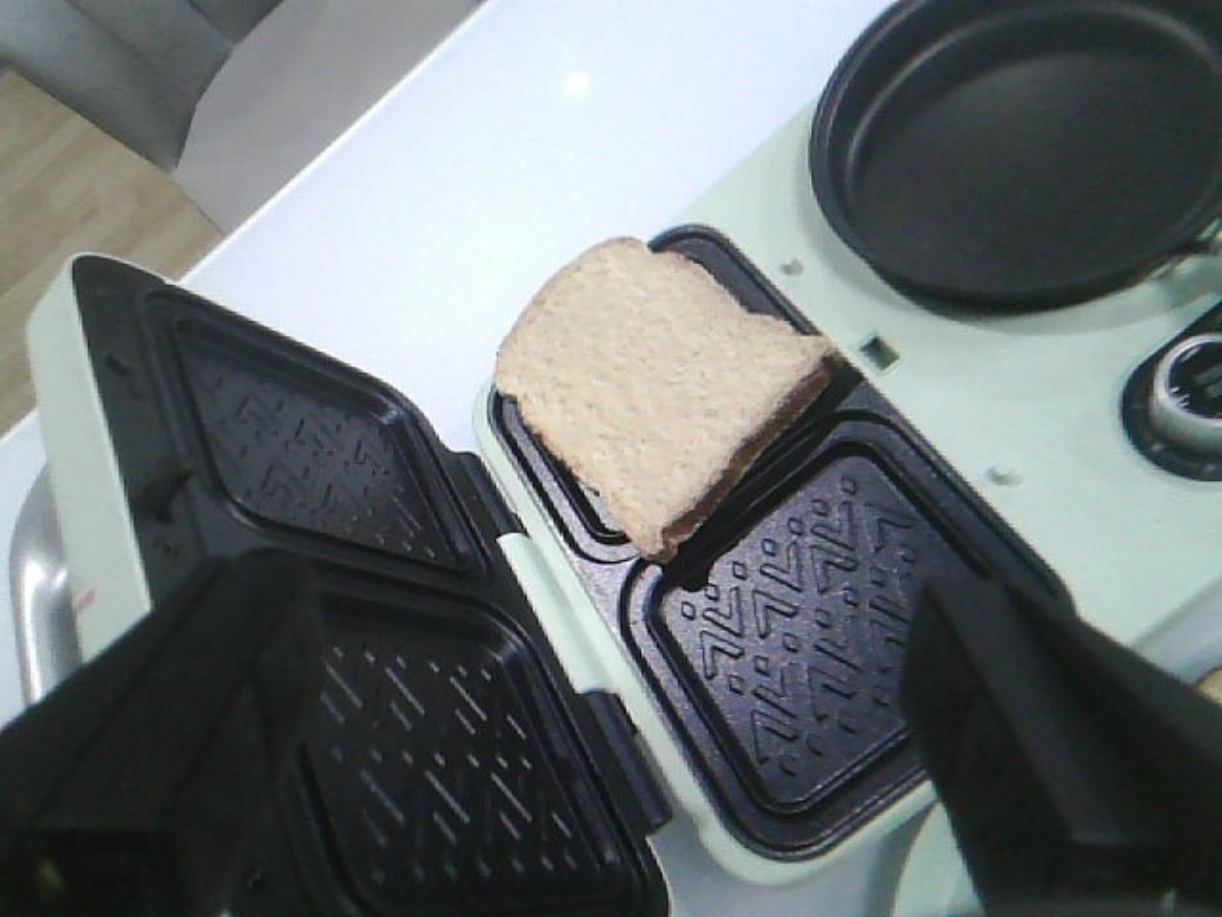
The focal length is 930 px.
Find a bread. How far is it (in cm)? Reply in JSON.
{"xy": [655, 386], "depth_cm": 37.7}
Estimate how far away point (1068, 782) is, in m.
0.076
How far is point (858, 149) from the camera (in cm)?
39.7
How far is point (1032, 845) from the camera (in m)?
0.077
